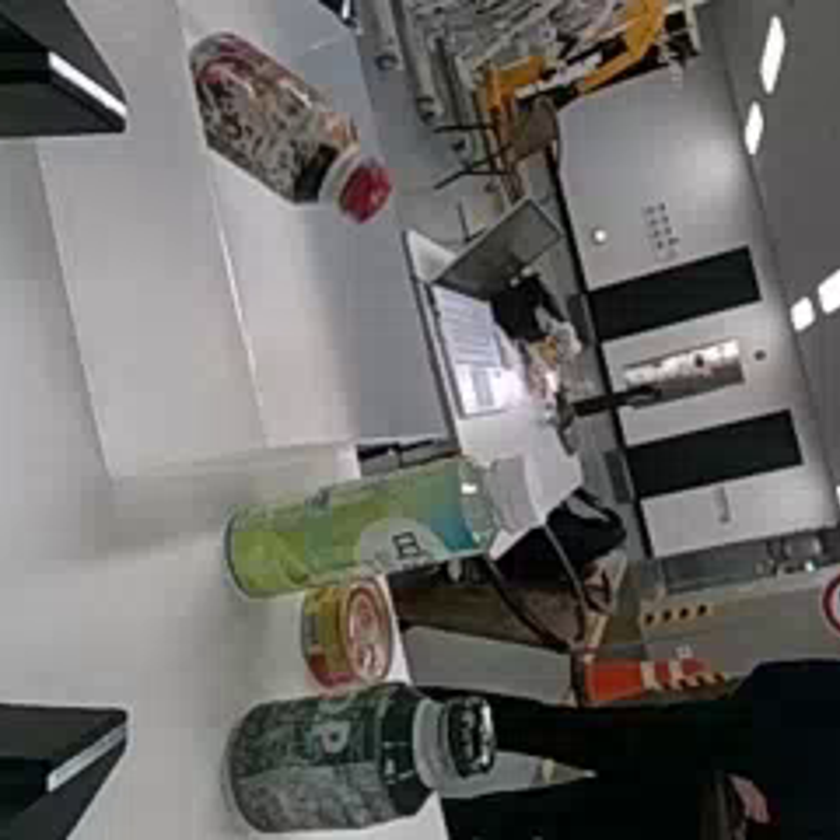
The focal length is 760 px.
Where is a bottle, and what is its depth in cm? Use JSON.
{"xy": [278, 131], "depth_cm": 44.4}
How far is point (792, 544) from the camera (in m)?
6.54
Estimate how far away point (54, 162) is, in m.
0.35
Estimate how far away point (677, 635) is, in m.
7.29
